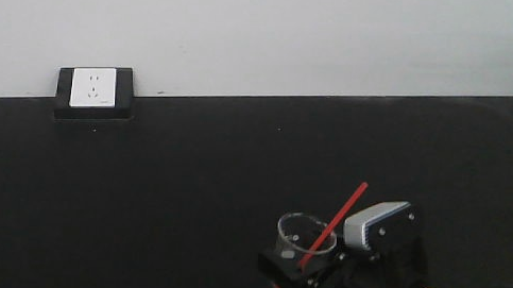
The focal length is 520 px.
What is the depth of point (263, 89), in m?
1.09
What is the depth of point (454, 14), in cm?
103.2
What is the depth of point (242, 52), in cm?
105.9
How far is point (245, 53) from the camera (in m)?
1.06
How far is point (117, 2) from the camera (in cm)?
101.3
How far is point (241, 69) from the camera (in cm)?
107.8
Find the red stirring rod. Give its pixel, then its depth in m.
(338, 218), 0.556 m
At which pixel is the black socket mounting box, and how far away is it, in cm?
(124, 108), 101.7 cm
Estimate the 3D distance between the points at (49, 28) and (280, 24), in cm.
45.6
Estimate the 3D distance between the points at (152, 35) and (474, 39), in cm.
65.1
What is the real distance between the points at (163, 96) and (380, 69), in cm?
45.8
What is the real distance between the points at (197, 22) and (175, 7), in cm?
5.2
